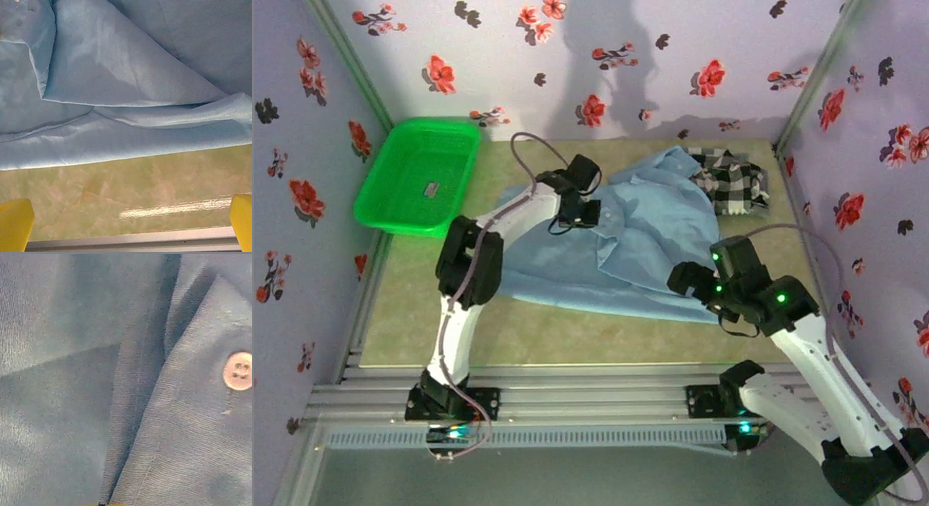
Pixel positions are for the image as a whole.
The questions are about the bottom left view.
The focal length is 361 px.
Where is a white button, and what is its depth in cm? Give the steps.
Location: (241, 371)
Endpoints: (241, 352), (241, 390)
Size in pixels = 390 - 352 = 38 px
Real size: about 1.5 cm
Distance = focal length * real size / size in pixels = 361 * 1.5 / 38 = 14.2 cm
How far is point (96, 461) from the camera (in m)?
0.150
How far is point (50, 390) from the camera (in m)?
0.143
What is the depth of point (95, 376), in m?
0.146
